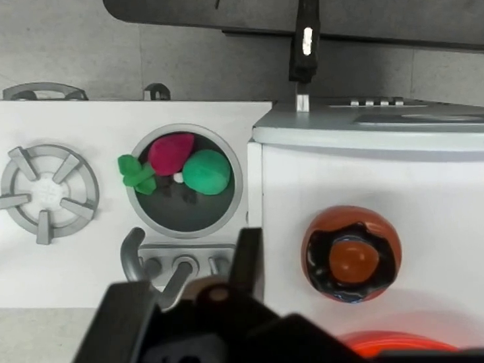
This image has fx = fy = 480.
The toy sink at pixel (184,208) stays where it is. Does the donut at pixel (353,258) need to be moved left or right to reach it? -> left
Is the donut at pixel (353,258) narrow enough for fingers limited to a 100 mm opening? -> yep
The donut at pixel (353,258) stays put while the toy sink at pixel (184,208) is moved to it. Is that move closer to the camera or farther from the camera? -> closer
